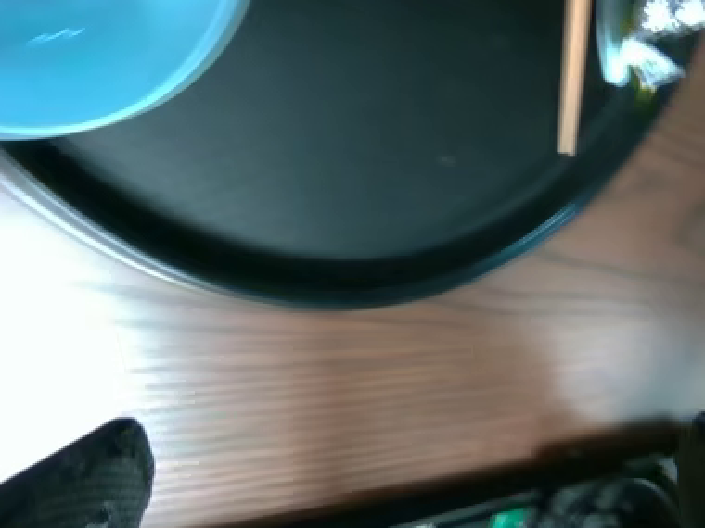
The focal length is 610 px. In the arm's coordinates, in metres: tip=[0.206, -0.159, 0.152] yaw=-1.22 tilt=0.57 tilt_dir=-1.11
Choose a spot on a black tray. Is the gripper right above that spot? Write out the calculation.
Black tray: at (347, 175)
Going straight down, the gripper lands at: (178, 185)
Error right in the picture: about 0.067 m
Error up in the picture: about -0.006 m
Picture right, in the arm's axes = (cos(yaw), sin(yaw)) = (cos(-1.22), sin(-1.22)) = (0.344, -0.939)
Picture up, in the arm's axes = (-sin(yaw), cos(yaw)) = (0.939, 0.344)
Move = error right * picture right + error up * picture up = 0.067 * (0.344, -0.939) + (-0.006) * (0.939, 0.344) = (0.017, -0.065) m
New position = tip + move = (0.206, -0.159) + (0.017, -0.065) = (0.223, -0.224) m
Length of the move = sqrt(0.017^2 + (-0.065)^2) = 0.067 m
Lined up (within 0.02 m)? 0.067 >= 0.02, so no
